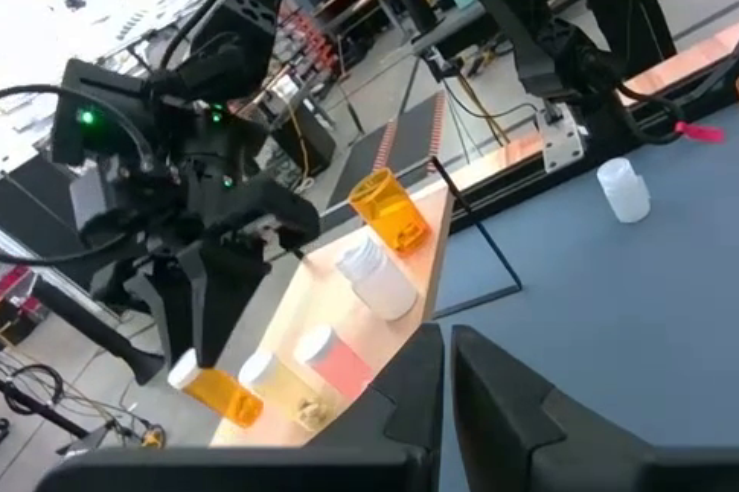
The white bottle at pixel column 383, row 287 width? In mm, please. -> In reality, the white bottle at pixel column 383, row 287 is 33 mm wide.
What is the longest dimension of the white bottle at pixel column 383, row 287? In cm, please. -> The real-world length of the white bottle at pixel column 383, row 287 comes to approximately 6 cm.
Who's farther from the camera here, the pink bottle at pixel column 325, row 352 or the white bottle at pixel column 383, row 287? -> From the camera's viewpoint, the farther of the pink bottle at pixel column 325, row 352 and the white bottle at pixel column 383, row 287 is the white bottle.
